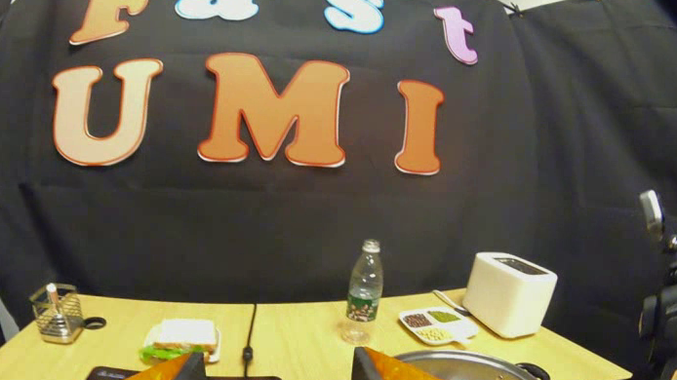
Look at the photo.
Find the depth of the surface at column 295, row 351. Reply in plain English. As far as I can tell, the surface at column 295, row 351 is 0.498 meters from the camera.
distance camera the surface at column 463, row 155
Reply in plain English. From where the picture was taken, the surface at column 463, row 155 is about 0.903 meters away.
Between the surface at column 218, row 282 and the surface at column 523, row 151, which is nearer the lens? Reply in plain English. The surface at column 523, row 151 and the surface at column 218, row 282 differ in depth, and the closer of them is the surface at column 218, row 282.
